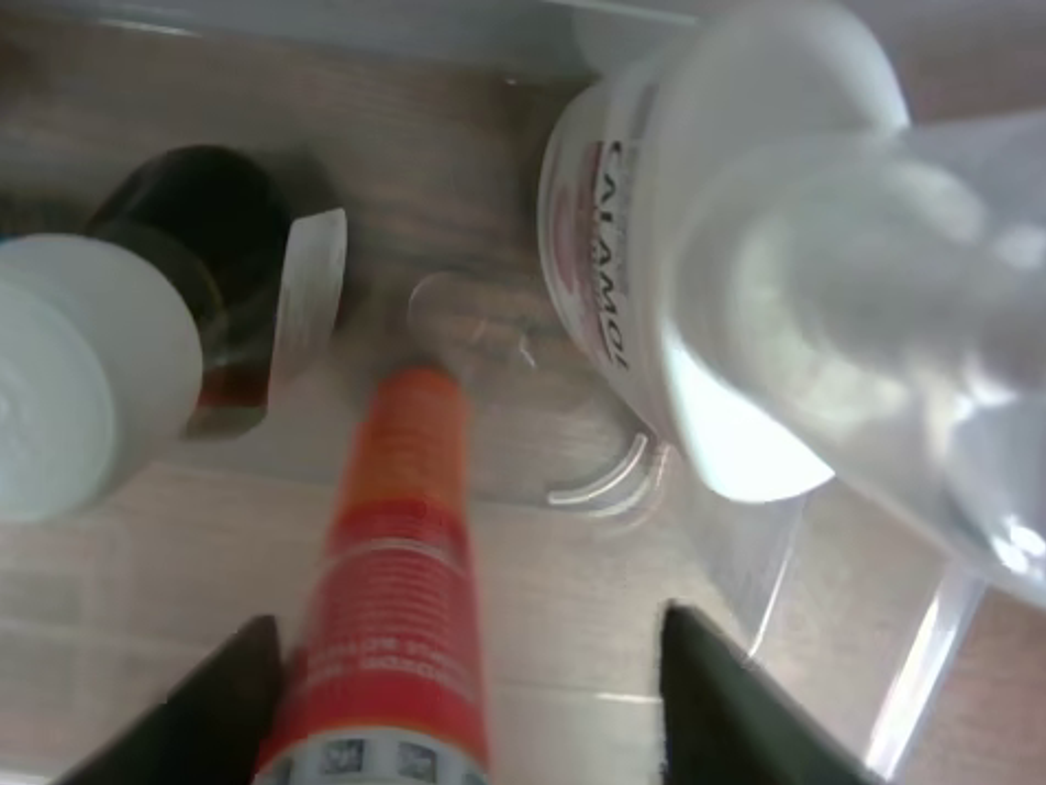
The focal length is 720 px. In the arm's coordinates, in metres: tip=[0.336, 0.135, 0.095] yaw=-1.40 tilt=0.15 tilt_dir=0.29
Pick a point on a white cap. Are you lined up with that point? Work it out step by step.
White cap: at (34, 377)
Going straight down, the gripper lands at: (450, 412)
Gap right in the picture: about -0.042 m
Gap up in the picture: about 0.041 m
Picture right, in the arm's axes = (cos(yaw), sin(yaw)) = (cos(-1.40), sin(-1.40)) = (0.170, -0.985)
Picture up, in the arm's axes = (-sin(yaw), cos(yaw)) = (0.985, 0.170)
Move = gap right * picture right + gap up * picture up = -0.042 * (0.170, -0.985) + 0.041 * (0.985, 0.170) = (0.033, 0.048) m
New position = tip + move = (0.336, 0.135) + (0.033, 0.048) = (0.369, 0.183) m
Distance to move = sqrt(0.033^2 + 0.048^2) = 0.058 m
Lined up (within 0.02 m)? 0.058 >= 0.02, so no
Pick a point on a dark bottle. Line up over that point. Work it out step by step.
Dark bottle: at (214, 220)
Going straight down, the gripper lands at: (450, 412)
Gap right in the picture: about -0.035 m
Gap up in the picture: about 0.055 m
Picture right, in the arm's axes = (cos(yaw), sin(yaw)) = (cos(-1.40), sin(-1.40)) = (0.170, -0.985)
Picture up, in the arm's axes = (-sin(yaw), cos(yaw)) = (0.985, 0.170)
Move = gap right * picture right + gap up * picture up = -0.035 * (0.170, -0.985) + 0.055 * (0.985, 0.170) = (0.048, 0.044) m
New position = tip + move = (0.336, 0.135) + (0.048, 0.044) = (0.384, 0.179) m
Distance to move = sqrt(0.048^2 + 0.044^2) = 0.065 m
Already lined up (within 0.02 m)? 0.065 >= 0.02, so no
